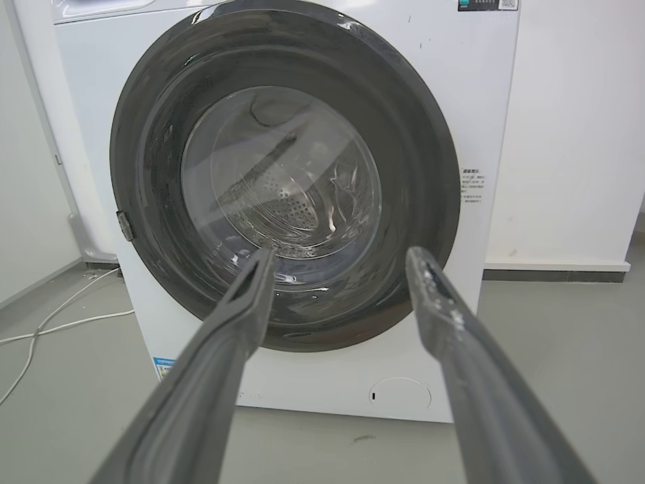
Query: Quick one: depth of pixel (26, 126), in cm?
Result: around 111.7 cm
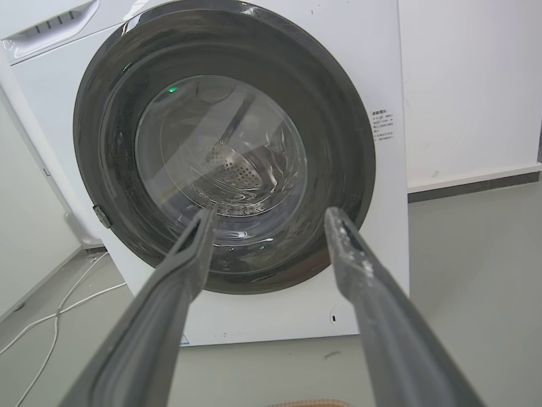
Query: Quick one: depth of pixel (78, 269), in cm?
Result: around 134.8 cm
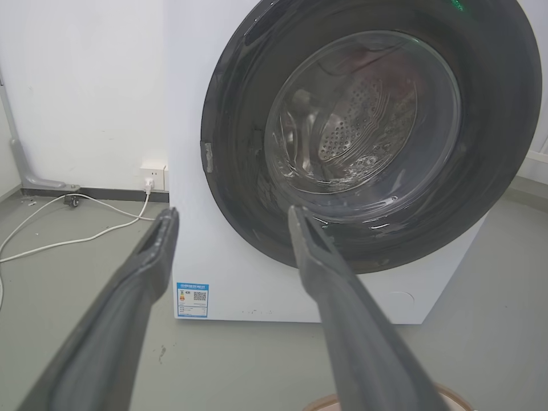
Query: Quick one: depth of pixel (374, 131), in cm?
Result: around 50.5 cm
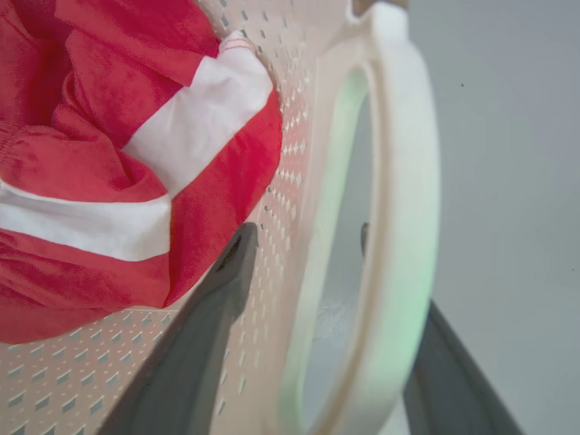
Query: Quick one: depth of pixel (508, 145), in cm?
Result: around 26.3 cm
